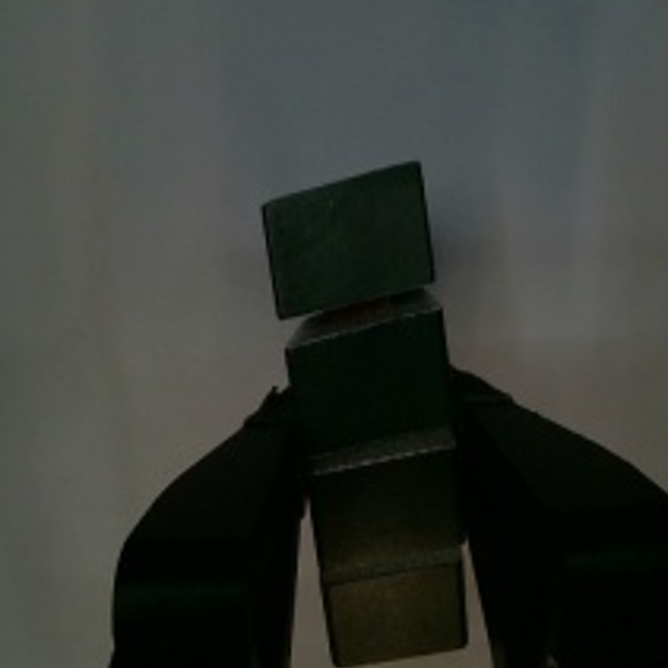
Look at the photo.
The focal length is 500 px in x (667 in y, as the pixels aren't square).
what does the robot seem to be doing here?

it seems to be stacking blocks, with the gripper's fingers on either side of the stack.

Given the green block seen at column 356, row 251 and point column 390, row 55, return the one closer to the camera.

The green block seen at column 356, row 251

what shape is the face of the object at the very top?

it's roughly rectangular and a bit tilted.

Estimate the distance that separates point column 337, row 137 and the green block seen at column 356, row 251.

8.1 centimeters

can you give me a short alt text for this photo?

a dim view of a stack of dark blocks between two black gripper fingers, against a blurry grey background.

